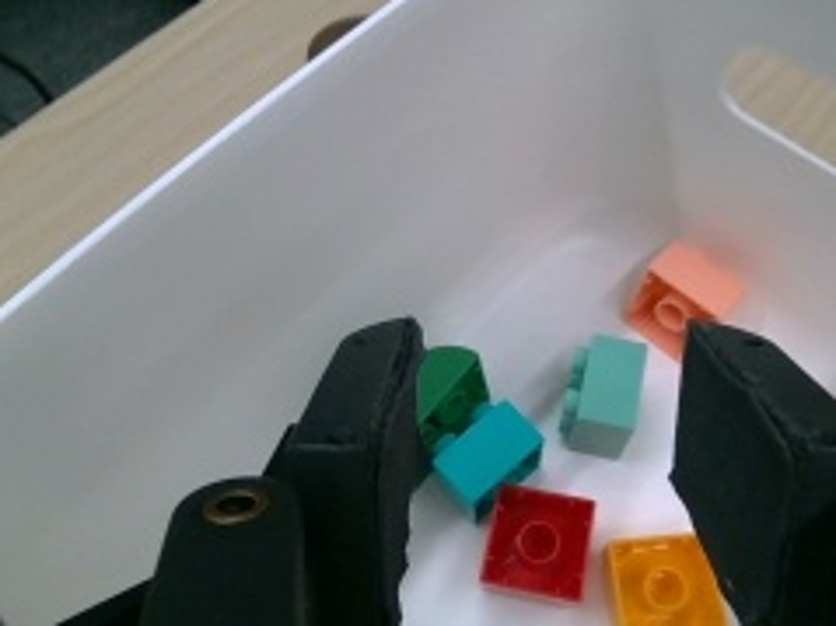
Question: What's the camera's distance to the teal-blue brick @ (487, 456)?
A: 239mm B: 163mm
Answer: A

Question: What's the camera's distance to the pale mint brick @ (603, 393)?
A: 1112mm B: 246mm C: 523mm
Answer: B

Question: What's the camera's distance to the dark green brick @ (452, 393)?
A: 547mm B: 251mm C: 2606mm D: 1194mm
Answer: B

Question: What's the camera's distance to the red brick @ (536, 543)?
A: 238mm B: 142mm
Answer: A

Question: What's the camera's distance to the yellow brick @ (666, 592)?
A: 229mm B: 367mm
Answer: A

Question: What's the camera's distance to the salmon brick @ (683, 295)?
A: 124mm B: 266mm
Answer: B

